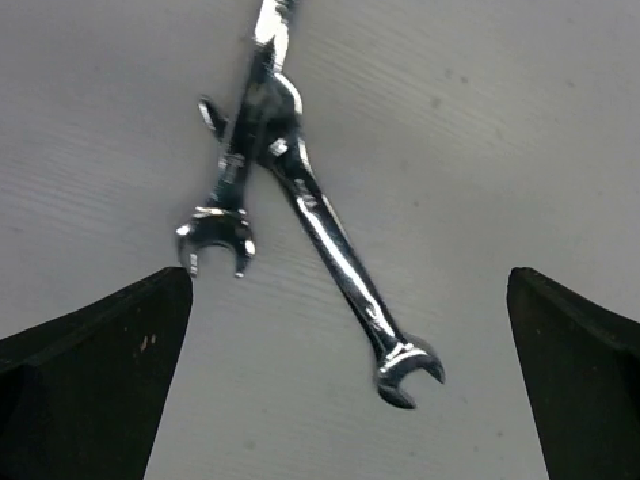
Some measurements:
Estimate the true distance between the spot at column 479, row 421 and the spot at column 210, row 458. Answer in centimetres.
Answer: ~13.8 cm
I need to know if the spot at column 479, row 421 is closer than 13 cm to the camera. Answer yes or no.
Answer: No
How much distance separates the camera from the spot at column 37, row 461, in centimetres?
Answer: ~8.7 cm
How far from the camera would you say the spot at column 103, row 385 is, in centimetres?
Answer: ~10.6 cm
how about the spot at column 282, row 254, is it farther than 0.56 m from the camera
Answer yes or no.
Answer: No
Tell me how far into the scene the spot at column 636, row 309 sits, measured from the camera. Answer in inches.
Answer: ~10.5 in
